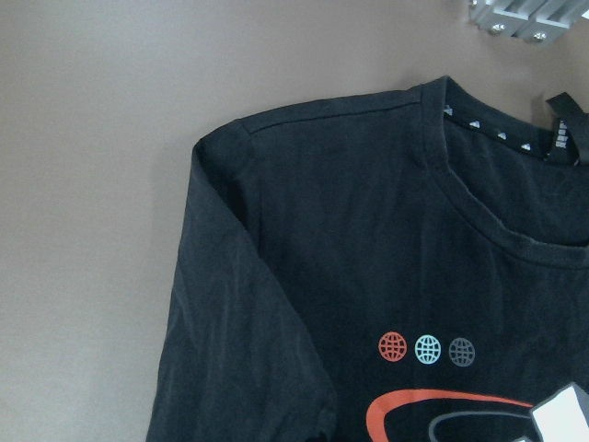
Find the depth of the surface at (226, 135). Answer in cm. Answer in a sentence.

The depth is 27.4 centimeters.

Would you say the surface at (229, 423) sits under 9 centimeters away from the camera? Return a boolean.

False

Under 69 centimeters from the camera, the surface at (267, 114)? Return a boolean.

True

